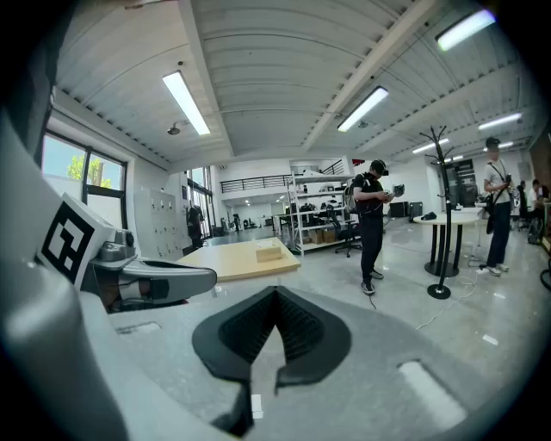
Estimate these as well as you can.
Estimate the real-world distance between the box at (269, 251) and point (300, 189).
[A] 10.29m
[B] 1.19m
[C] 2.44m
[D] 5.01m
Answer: [C]
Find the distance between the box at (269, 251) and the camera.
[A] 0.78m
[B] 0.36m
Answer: [A]
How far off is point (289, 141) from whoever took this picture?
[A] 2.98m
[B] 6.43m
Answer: [A]
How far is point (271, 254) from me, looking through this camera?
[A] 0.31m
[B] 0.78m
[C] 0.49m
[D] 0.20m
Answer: [B]
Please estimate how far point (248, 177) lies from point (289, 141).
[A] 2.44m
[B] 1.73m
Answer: [A]
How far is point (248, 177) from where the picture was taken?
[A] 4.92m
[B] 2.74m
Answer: [A]
